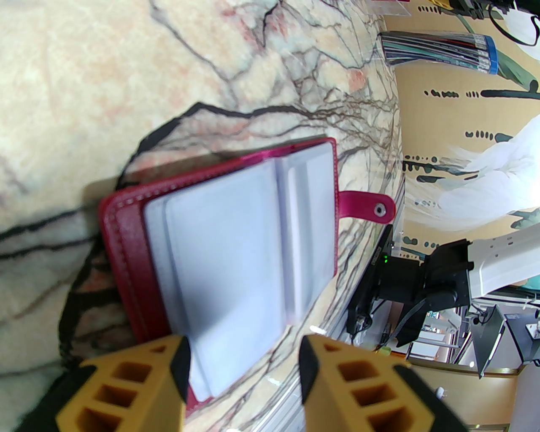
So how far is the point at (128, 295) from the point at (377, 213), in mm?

165 mm

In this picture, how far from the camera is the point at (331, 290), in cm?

22.5 cm

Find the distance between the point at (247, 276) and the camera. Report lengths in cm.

11.3 cm

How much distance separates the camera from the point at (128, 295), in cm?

7.5 cm

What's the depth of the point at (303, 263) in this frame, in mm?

145 mm

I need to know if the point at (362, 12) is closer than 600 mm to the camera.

yes

